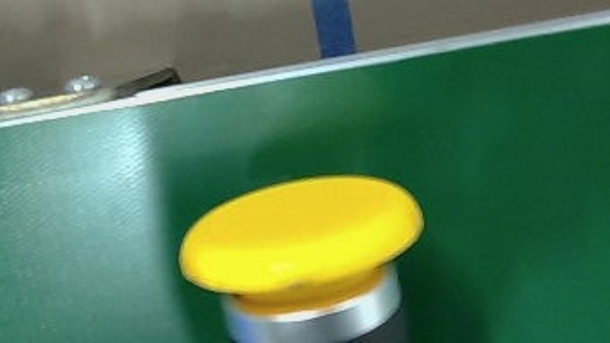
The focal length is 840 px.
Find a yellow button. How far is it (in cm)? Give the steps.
Position in the image: (309, 242)
Edges: (180, 259), (420, 229)
Span in the image = sqrt((420 - 180)^2 + (259 - 229)^2) = 242 px
True span: about 4.2 cm
Distance = focal length * true span / span in the image = 840 * 4.2 / 242 = 14.6 cm
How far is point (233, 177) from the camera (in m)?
0.171
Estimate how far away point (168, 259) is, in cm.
17.4
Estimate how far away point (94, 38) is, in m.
0.237
